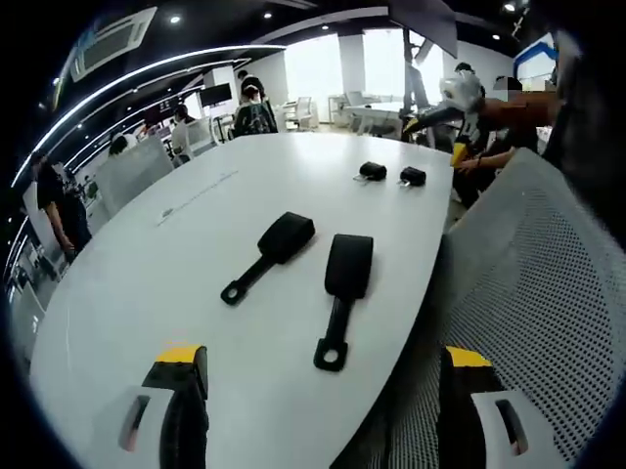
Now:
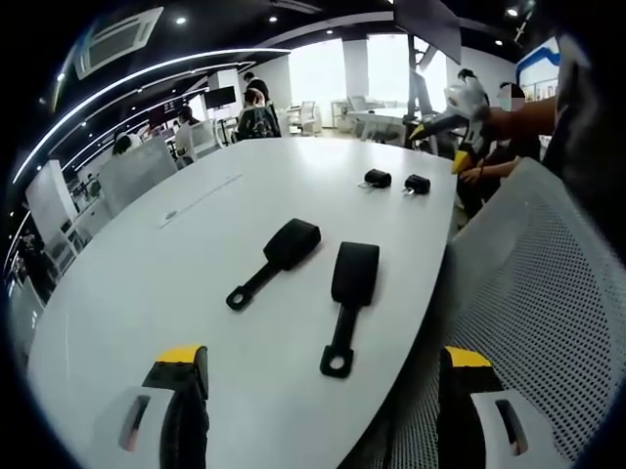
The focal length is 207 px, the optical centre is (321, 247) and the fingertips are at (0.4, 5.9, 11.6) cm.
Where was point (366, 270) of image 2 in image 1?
[360, 262]
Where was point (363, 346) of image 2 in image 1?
[357, 339]
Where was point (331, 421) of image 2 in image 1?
[325, 414]
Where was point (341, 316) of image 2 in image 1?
[335, 308]
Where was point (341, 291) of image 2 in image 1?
[335, 284]
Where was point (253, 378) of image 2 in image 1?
[249, 371]
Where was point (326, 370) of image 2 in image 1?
[320, 364]
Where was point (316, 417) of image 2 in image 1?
[310, 410]
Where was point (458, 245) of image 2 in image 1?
[454, 236]
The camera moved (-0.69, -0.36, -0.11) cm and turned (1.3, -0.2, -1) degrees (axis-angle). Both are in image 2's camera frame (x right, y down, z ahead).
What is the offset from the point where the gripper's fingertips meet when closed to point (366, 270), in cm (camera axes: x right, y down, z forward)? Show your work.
In image 1: (360, 262)
Lens distortion: small
With the camera's turn undone = (360, 262) rotated by (-1.3, 0.2, 1) degrees = (361, 267)
Shift in x = 361 - 366 = -5 px, too small to triangulate
Estimated depth ≈ 21.7 cm
Right of the camera = (x - centre x) · depth / focal length = (366 - 321) · 21.7 / 207 = 4.7 cm
Down from the camera = (y - centre y) · depth / focal length = (270 - 247) · 21.7 / 207 = 2.4 cm
Offset = (right, down, depth) - fingertips = (4.7, 2.4, 21.7) - (0.4, 5.9, 11.6) = (4.3, -3.5, 10.1) cm
Would the fingertips close on that exact spot? no
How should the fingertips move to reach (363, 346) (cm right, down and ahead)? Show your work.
In image 1: (357, 339)
Lens distortion: small
With the camera's turn undone = (357, 339) rotated by (-1.3, 0.2, 1) degrees = (356, 345)
Shift in x = 356 - 363 = -7 px, too small to triangulate
Estimated depth ≈ 18.4 cm
Right of the camera ≈ 4.1 cm
Down from the camera ≈ 9.7 cm
Offset = (right, down, depth) - fingertips = (4.1, 9.7, 18.4) - (0.4, 5.9, 11.6) = (3.7, 3.8, 6.8) cm
Would the fingertips close on that exact spot? no
